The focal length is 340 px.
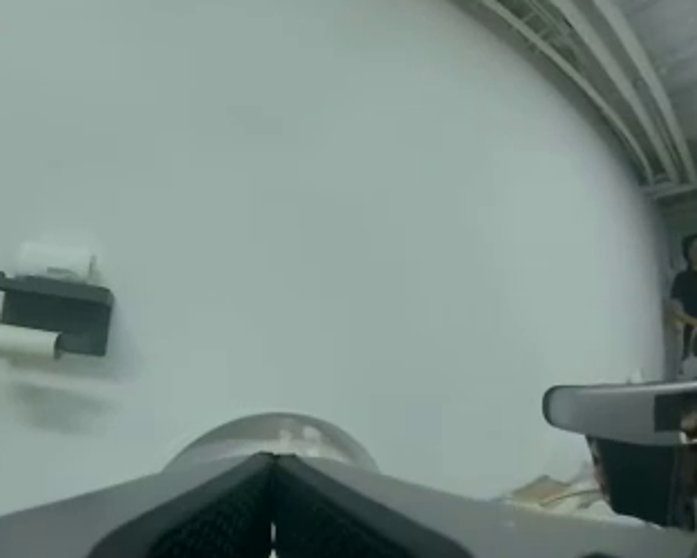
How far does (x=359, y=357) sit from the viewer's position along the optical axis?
0.66m

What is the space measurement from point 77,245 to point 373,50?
879mm

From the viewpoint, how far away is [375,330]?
68.7 centimetres

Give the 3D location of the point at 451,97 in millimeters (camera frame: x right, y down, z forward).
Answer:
(338, -561, 1014)

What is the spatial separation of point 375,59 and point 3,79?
86.2 cm

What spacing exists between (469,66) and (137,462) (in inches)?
58.97

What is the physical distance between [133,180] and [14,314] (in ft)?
0.93

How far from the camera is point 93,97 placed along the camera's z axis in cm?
44.0

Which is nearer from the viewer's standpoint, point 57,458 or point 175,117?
point 57,458

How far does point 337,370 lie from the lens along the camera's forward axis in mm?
623

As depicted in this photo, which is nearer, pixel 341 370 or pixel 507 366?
pixel 341 370

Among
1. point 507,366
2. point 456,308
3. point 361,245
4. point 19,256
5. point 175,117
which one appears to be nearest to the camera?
point 19,256

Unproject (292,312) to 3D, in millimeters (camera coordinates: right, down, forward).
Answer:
(-98, 60, 590)

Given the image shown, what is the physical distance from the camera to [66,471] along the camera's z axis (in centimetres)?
33.9

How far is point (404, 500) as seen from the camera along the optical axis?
7.5cm

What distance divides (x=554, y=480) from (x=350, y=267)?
40.08 inches

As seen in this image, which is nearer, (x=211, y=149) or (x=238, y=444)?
(x=238, y=444)

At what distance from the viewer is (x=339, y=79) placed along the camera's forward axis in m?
0.76

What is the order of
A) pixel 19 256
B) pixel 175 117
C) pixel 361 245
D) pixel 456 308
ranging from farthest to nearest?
pixel 456 308, pixel 361 245, pixel 175 117, pixel 19 256

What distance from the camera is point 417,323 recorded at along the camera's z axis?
75.7 centimetres

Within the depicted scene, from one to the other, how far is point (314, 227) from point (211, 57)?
0.41m

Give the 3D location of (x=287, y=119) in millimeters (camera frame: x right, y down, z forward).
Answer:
(-113, -328, 655)

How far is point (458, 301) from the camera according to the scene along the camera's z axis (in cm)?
84.7
